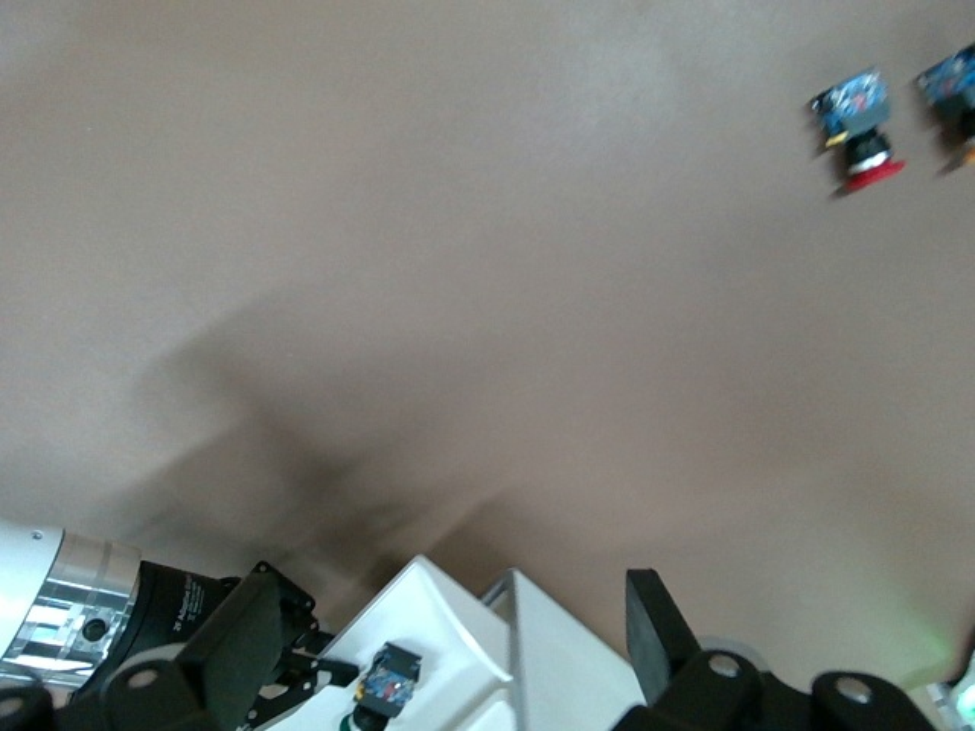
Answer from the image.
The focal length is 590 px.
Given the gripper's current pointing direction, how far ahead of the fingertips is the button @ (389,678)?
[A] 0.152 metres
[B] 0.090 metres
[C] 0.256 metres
C
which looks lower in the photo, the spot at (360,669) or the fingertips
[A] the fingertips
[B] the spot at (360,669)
B
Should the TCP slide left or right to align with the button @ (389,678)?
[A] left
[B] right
A
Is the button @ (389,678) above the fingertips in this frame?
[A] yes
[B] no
B
